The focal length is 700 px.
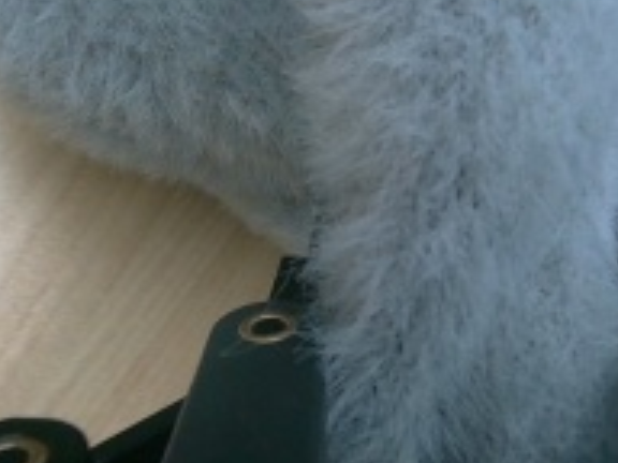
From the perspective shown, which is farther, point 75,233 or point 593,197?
point 75,233

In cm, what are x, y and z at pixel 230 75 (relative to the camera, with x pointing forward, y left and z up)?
(9.6, 1.0, 2.1)

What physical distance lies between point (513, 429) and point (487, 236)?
0.021m

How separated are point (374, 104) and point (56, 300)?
74 mm

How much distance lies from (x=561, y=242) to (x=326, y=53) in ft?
0.111

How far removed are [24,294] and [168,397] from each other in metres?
0.029

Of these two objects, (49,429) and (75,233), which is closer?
(49,429)

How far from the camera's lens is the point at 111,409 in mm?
120

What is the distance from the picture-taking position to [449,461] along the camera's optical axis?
74 millimetres

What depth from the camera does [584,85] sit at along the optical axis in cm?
7.4

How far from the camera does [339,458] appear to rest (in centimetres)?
7.5

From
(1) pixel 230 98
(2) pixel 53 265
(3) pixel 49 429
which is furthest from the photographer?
(2) pixel 53 265

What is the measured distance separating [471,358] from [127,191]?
80 mm

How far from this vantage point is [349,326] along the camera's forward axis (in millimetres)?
76

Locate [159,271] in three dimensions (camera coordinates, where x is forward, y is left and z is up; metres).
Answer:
(0.130, 0.026, -0.007)

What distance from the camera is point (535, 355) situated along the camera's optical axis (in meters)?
0.074

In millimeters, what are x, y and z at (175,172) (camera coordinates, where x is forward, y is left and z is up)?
(105, 19, 9)

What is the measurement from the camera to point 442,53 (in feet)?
0.240

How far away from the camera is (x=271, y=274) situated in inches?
5.30

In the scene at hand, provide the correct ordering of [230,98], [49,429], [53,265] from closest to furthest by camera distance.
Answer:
[49,429]
[230,98]
[53,265]

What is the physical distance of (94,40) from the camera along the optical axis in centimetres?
9.7

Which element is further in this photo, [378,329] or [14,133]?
[14,133]

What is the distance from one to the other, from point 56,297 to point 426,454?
0.075m
